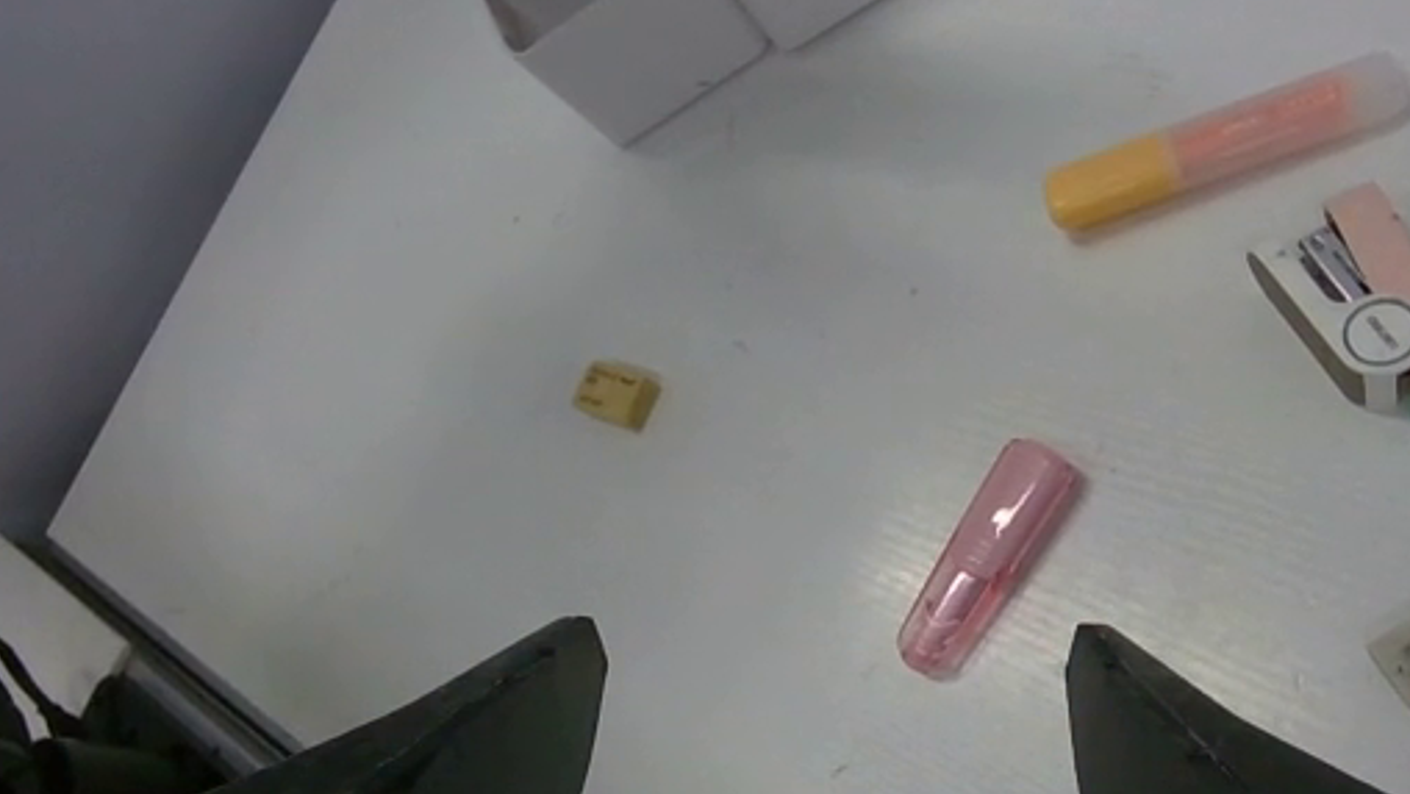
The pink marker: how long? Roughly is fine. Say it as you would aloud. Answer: Three inches
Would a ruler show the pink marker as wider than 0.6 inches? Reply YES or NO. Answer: YES
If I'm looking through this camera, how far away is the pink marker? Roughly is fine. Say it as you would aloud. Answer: Fourteen inches
